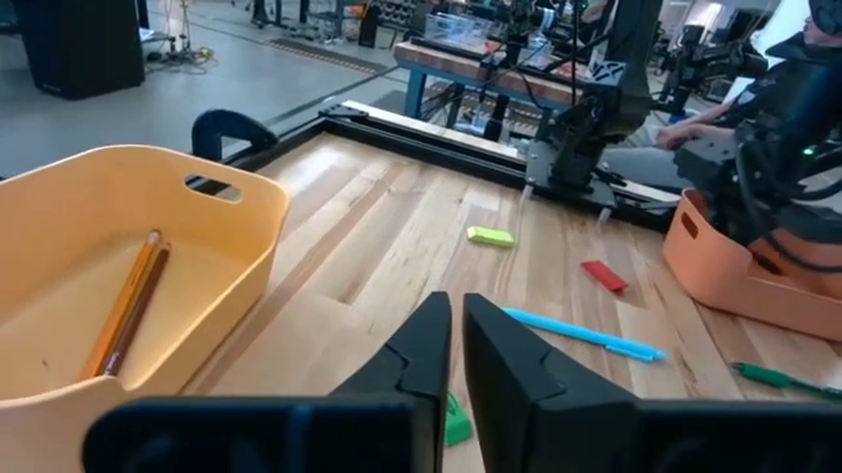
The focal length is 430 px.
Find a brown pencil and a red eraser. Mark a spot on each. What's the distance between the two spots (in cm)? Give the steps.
Brown pencil: at (98, 359), depth: about 23.9 cm
Red eraser: at (597, 270), depth: about 44.3 cm
Offset in the image plane: about 36.8 cm
Depth offset = 44.3 - 23.9 = 20.4 cm
Straight-line distance = sqrt(offset in the image plane^2 + depth offset^2) = sqrt(36.8^2 + 20.4^2) = 42.1 cm
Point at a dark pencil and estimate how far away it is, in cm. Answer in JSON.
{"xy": [138, 310], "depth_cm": 27.4}
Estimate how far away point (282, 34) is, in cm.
489.2
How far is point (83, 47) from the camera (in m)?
2.469
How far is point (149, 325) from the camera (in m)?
0.270
